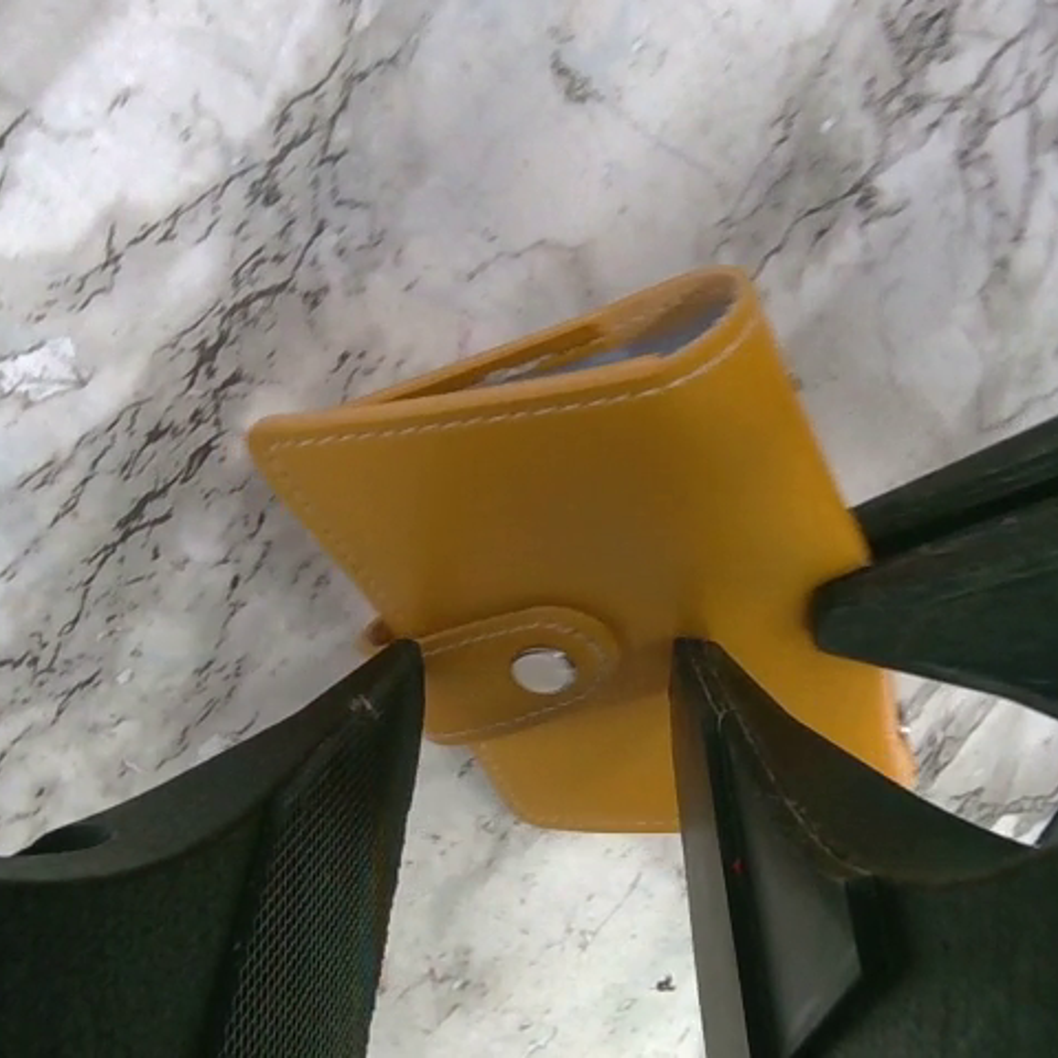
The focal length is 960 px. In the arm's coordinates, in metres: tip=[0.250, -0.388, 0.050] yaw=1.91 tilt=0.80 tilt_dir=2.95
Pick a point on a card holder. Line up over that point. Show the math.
Card holder: at (567, 501)
Where the gripper would land: (546, 659)
Gap right in the image ≈ -0.005 m, ignoring height (the point only appears right of the landing spot because of the viewpoint)
Gap up in the image ≈ 0.027 m
Image right, in the arm's axes = (cos(yaw), sin(yaw)) = (cos(1.91), sin(1.91)) = (-0.333, 0.943)
Image up, in the arm's axes = (-sin(yaw), cos(yaw)) = (-0.943, -0.333)
Move = gap right × image right + gap up × image up = -0.005 × (-0.333, 0.943) + 0.027 × (-0.943, -0.333) = (-0.024, -0.014) m
Target = tip + move = (0.250, -0.388) + (-0.024, -0.014) = (0.226, -0.402) m
Distance to move = √((-0.024)² + (-0.014)²) = 0.028 m
Already lined up (within 0.02 m)? 0.028 ≥ 0.02, so no
